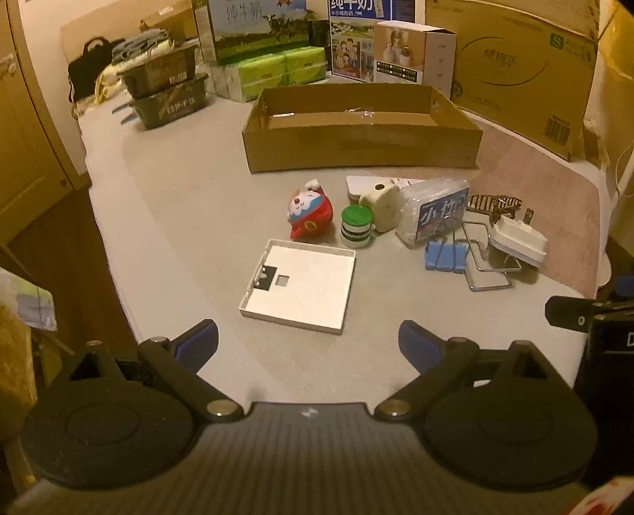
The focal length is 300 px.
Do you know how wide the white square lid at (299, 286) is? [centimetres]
About 9 cm
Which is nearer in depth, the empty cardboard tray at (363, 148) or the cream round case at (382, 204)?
The cream round case
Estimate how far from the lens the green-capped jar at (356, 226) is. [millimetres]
About 274 mm
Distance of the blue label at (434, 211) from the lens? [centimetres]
About 27 cm
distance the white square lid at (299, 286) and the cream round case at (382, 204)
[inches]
About 4 in
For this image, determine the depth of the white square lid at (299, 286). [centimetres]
About 26 cm
